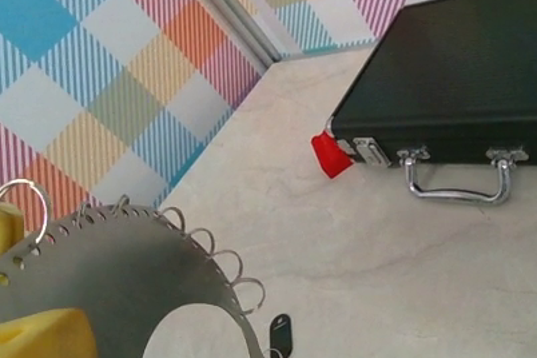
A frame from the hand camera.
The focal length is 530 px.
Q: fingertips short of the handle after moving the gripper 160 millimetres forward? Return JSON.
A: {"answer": true}
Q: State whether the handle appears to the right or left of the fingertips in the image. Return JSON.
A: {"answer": "right"}
